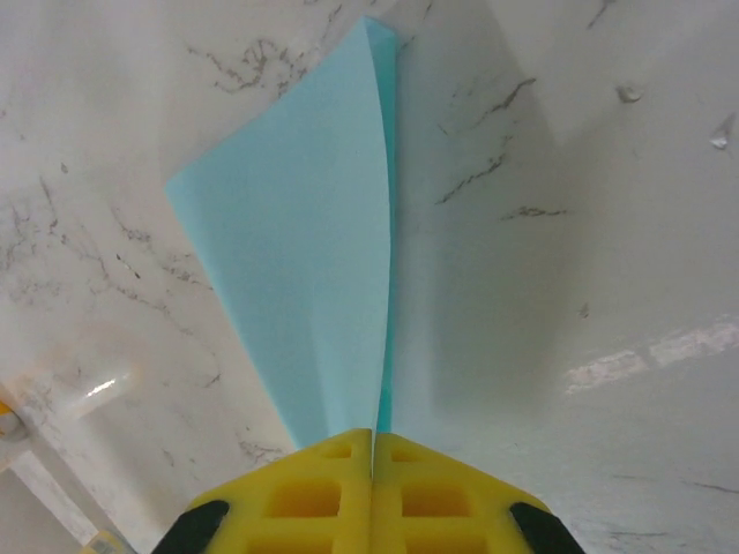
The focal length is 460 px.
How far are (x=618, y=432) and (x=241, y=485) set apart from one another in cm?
8.1

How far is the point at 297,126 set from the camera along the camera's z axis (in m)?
0.101

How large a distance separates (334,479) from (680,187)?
0.072 metres

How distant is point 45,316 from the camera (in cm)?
24.2

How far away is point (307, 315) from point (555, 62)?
0.283 ft

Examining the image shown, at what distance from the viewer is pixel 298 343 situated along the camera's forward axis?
5.39 inches

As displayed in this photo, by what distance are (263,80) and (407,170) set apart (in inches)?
1.53

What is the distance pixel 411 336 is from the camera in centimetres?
11.6

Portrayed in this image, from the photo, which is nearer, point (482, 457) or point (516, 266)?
point (516, 266)

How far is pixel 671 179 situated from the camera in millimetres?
72

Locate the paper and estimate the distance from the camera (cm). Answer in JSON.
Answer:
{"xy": [311, 253], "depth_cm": 11.6}

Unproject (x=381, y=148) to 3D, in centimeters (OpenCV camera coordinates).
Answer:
(0.3, -2.7, 9.3)

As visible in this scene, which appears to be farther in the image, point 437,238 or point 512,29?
point 437,238

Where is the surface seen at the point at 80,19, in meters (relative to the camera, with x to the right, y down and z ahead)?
(-0.077, -0.070, 0.120)

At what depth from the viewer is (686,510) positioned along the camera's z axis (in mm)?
101

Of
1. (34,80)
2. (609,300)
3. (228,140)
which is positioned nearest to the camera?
(609,300)

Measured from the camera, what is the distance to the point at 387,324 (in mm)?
118

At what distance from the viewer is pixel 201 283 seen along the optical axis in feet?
0.499
